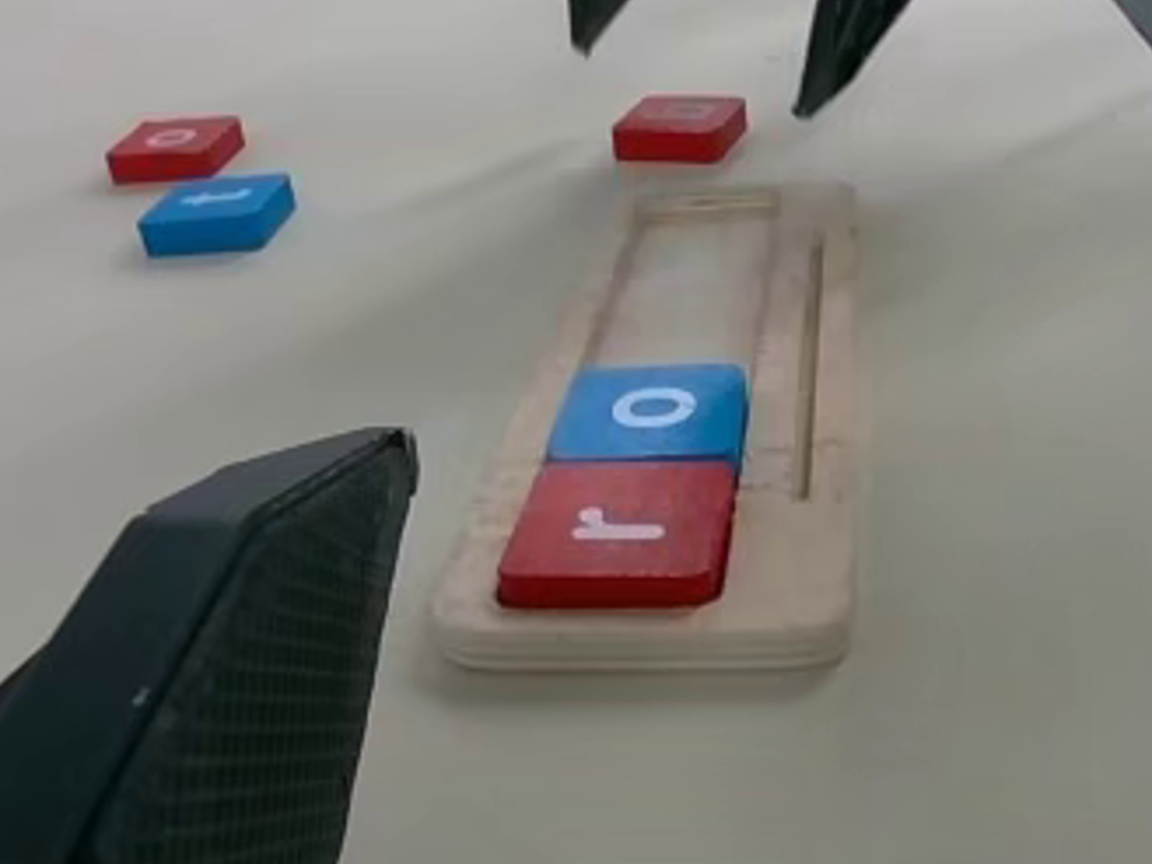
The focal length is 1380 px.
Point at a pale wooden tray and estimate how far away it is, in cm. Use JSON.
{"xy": [761, 260], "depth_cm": 29.1}
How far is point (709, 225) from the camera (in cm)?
30.9
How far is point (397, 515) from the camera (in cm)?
10.3
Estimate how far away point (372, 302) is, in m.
0.299
